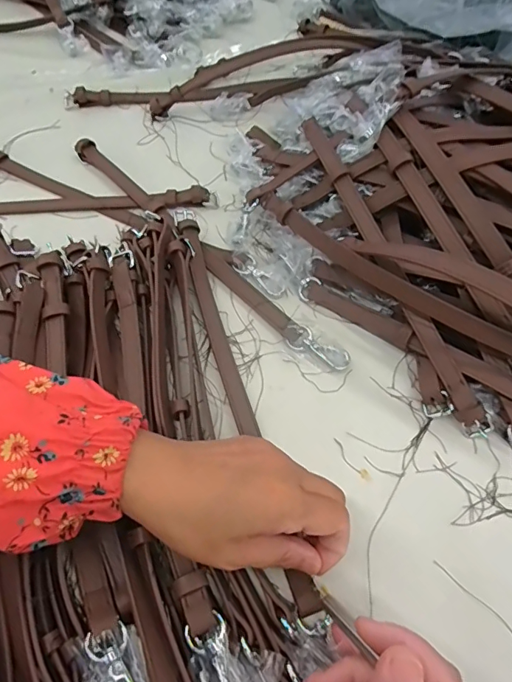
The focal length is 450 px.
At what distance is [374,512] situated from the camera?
316 mm

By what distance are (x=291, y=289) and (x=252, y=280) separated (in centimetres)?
3.6

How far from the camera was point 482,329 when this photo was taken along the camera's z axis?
0.33m

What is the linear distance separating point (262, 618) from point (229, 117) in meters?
0.51

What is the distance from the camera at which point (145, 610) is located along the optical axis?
0.26 metres

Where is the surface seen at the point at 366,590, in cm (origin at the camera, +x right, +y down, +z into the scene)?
(7.1, 16.2, 28.9)

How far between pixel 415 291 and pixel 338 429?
12.2 cm

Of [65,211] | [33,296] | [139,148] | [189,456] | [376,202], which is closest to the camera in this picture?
[189,456]

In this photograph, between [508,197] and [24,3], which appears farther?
[24,3]

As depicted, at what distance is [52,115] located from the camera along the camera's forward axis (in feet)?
1.72

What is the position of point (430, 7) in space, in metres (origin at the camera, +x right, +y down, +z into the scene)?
(0.190, -0.364, 0.488)

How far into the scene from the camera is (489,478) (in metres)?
0.33

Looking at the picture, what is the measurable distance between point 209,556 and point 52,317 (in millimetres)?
218

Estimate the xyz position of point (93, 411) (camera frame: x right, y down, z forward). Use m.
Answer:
(-0.098, 0.043, 0.270)

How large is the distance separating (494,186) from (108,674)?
423mm

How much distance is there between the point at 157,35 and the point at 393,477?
0.62 m

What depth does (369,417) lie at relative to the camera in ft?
1.16

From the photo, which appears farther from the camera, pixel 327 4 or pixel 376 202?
pixel 327 4

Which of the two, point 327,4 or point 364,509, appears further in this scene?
point 327,4

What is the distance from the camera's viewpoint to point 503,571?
0.30 metres

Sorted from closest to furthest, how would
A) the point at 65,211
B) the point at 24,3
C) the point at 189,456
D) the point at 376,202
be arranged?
the point at 189,456 < the point at 376,202 < the point at 65,211 < the point at 24,3

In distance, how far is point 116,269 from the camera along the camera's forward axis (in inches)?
14.73

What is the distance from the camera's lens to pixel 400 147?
38.3cm
